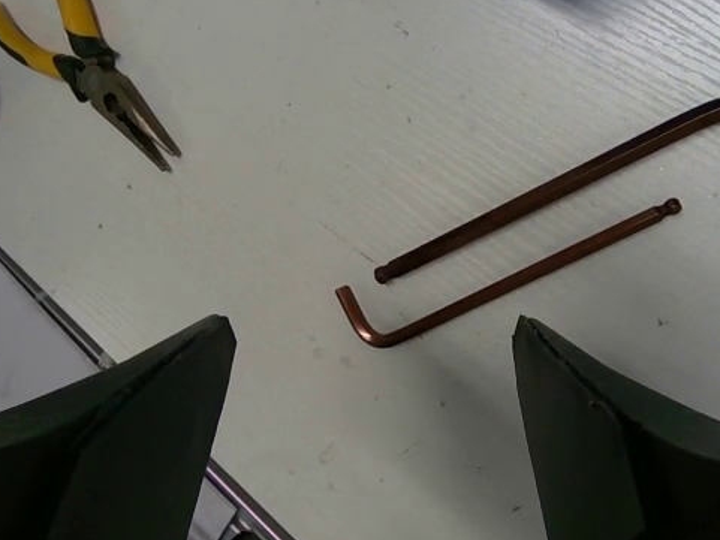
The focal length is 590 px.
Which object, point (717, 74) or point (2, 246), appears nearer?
point (717, 74)

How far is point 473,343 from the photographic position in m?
0.249

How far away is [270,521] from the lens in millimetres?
328

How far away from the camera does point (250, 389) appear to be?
0.314 metres

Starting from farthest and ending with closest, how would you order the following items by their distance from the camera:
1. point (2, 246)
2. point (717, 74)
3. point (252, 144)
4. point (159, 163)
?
point (2, 246), point (159, 163), point (252, 144), point (717, 74)

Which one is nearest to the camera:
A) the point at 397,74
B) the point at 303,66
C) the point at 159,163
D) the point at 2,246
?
the point at 397,74

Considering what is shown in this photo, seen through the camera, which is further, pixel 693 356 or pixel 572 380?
pixel 693 356

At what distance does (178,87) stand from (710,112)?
0.792 feet

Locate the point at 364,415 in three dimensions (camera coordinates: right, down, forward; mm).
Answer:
(2, 70, 282)

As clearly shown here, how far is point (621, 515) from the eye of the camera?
0.078m

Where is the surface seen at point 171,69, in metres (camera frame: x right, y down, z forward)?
(-0.096, -0.102, 0.302)

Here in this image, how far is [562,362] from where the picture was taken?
109mm

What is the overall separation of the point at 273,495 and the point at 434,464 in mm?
101

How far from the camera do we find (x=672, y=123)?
195 mm

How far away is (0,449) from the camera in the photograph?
0.224ft

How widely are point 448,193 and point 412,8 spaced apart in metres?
0.077

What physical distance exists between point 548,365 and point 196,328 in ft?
0.257

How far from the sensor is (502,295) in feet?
0.781

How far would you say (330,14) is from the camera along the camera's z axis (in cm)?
25.5

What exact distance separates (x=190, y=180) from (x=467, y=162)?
0.150 m

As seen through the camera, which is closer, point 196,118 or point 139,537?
point 139,537

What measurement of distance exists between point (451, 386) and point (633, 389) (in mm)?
166

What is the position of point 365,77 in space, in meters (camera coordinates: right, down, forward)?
(0.003, -0.083, 0.252)
